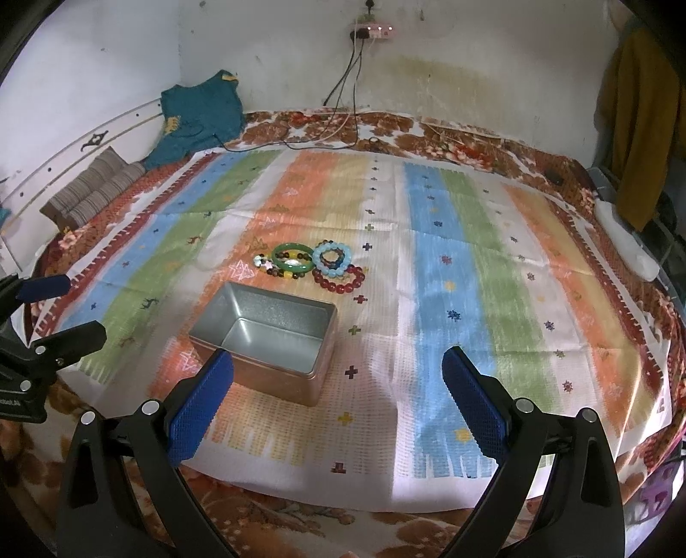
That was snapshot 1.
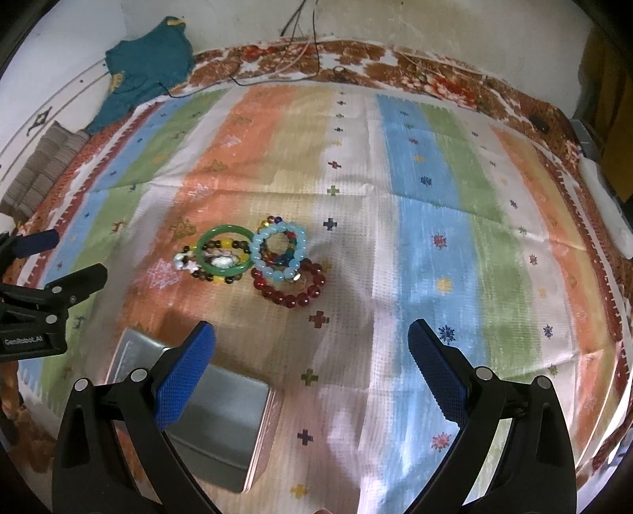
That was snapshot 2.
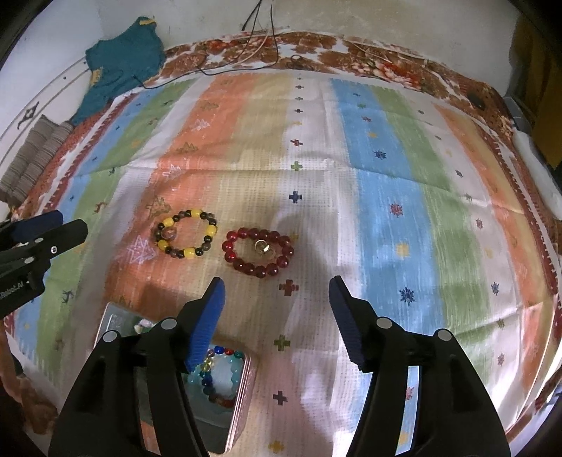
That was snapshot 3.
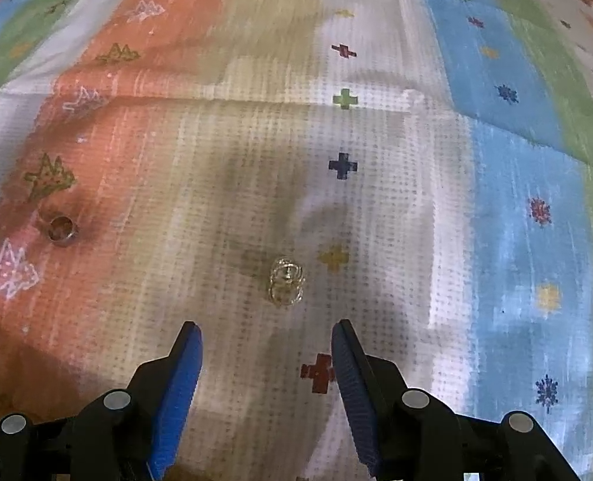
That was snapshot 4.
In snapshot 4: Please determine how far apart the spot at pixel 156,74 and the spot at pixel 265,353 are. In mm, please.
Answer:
213 millimeters
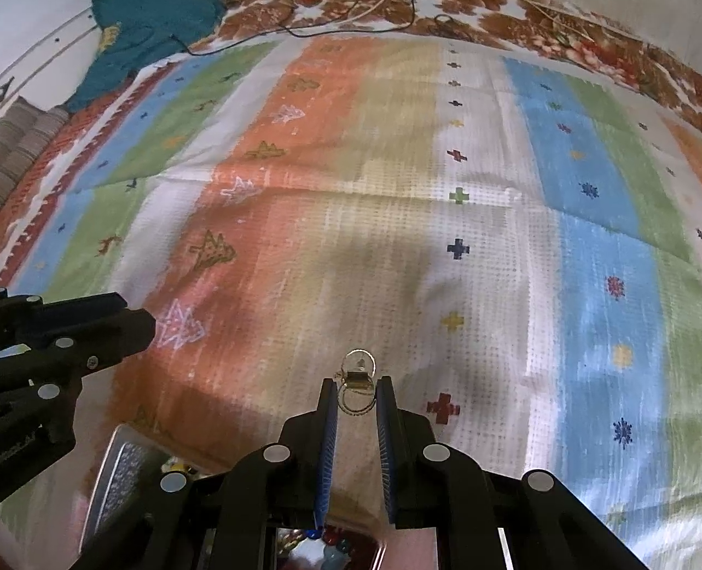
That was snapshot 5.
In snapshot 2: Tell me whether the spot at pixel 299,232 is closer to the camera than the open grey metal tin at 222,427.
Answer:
no
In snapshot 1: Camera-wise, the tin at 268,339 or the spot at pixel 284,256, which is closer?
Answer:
the tin at 268,339
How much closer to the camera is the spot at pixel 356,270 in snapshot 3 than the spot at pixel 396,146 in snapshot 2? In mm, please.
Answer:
151 millimeters
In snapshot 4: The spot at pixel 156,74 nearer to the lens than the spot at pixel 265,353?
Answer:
no
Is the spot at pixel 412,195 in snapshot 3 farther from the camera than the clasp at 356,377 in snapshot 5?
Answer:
yes
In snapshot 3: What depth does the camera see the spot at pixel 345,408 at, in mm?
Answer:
146 millimeters
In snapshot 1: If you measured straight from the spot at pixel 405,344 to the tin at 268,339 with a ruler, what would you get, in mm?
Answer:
170 millimeters
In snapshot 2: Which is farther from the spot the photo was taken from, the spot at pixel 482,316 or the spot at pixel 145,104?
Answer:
the spot at pixel 145,104
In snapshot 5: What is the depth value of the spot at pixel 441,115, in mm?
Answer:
329 millimeters
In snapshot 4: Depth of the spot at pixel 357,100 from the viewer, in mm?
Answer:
227 millimeters
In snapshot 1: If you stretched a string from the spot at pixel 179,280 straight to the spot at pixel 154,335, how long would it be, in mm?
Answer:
109 millimeters
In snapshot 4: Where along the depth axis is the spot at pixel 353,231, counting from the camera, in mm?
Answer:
192 millimeters
